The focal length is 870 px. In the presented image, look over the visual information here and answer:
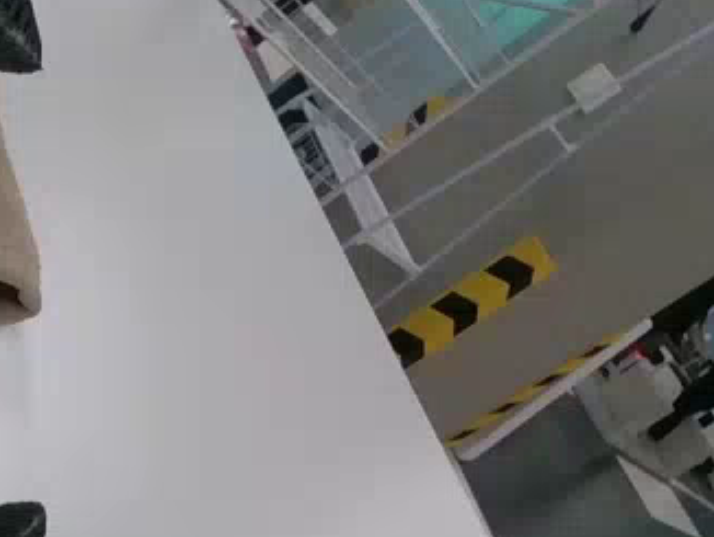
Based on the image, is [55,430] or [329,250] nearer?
[55,430]

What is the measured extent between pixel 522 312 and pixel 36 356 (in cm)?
233.3

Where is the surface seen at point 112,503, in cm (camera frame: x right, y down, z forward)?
(-8.6, 8.3, 30.5)

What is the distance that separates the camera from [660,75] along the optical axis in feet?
7.60

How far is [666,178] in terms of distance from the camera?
2279 mm

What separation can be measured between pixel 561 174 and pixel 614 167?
0.15 metres

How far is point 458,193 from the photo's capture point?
2.58 m

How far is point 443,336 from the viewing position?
248.5 centimetres

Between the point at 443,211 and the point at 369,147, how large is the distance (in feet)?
1.20

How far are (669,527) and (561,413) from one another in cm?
166.8

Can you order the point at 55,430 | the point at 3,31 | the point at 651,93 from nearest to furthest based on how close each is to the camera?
the point at 3,31 → the point at 55,430 → the point at 651,93

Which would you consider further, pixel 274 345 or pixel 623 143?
pixel 623 143

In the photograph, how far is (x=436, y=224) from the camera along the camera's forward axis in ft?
8.47

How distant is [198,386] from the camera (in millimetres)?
401

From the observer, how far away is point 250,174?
641mm

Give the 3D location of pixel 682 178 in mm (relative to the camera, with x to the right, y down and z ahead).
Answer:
(879, -243, 2306)

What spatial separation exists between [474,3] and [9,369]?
258.1 cm

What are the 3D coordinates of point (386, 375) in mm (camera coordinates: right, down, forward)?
(21, 77, 617)

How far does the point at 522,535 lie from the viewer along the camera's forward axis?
3.51 meters

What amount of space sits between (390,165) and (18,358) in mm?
2482

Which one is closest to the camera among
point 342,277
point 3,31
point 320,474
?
point 3,31

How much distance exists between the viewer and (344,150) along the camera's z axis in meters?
2.55

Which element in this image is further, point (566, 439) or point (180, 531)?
point (566, 439)
